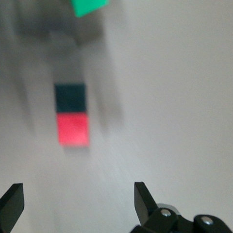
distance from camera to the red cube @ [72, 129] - 20.6 centimetres.
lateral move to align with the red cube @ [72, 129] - 0.9 centimetres to the left.
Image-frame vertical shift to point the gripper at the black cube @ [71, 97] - Up.
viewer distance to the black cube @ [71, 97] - 24.0 centimetres.
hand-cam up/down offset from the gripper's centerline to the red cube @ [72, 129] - 4.1 centimetres up.
